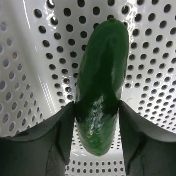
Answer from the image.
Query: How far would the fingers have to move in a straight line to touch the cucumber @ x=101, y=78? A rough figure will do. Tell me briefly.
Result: The gap is 2in.
